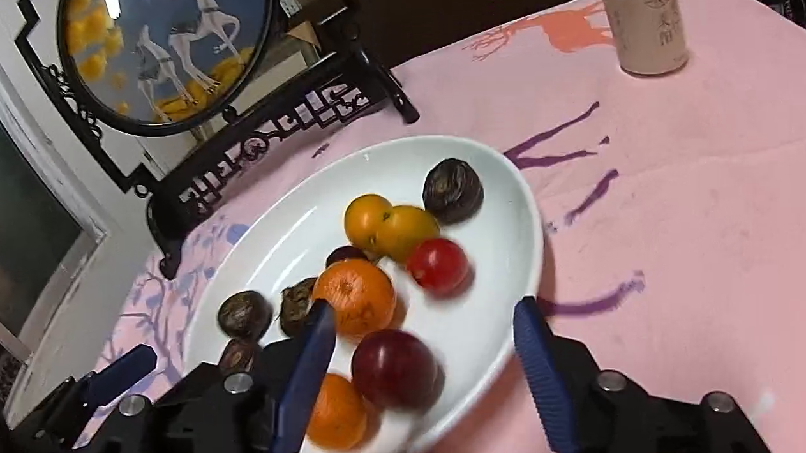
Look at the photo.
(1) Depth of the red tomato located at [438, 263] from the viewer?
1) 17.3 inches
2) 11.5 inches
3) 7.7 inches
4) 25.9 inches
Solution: 3)
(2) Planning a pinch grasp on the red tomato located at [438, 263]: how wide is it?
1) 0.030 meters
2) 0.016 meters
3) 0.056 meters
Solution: 1)
